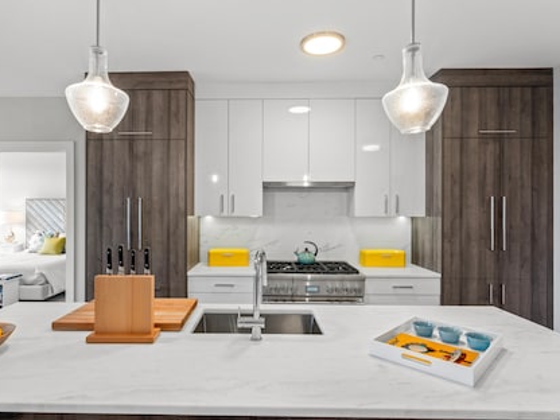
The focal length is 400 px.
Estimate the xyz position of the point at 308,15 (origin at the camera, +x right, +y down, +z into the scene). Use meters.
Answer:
(0.17, -1.18, 2.43)

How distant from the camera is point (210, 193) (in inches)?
143

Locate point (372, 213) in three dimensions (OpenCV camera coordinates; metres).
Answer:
(0.83, 0.03, 3.69)

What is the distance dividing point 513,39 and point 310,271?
2257 millimetres

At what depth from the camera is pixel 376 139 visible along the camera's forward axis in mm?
3690

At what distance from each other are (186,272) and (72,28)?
1997 millimetres

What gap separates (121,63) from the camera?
10.2 ft

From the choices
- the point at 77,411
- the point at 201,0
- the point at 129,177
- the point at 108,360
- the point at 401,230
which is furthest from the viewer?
the point at 401,230

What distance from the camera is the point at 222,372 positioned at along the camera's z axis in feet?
4.13

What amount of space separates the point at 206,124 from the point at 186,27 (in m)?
1.14

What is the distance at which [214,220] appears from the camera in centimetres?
399

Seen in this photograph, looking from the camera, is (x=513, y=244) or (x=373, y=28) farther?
(x=513, y=244)

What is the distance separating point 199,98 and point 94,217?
142cm

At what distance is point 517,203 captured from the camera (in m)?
3.46

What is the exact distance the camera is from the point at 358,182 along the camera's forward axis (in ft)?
12.1

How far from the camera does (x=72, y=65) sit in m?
3.15

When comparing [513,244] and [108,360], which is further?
[513,244]

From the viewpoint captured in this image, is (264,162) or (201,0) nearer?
(201,0)

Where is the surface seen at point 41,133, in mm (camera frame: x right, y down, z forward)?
(-2473, -785, 3912)

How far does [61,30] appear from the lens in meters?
2.54

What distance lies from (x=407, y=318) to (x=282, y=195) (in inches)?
87.8

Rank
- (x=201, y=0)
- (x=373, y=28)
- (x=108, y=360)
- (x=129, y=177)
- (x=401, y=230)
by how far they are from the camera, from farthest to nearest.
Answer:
(x=401, y=230)
(x=129, y=177)
(x=373, y=28)
(x=201, y=0)
(x=108, y=360)

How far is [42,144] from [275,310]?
324 centimetres
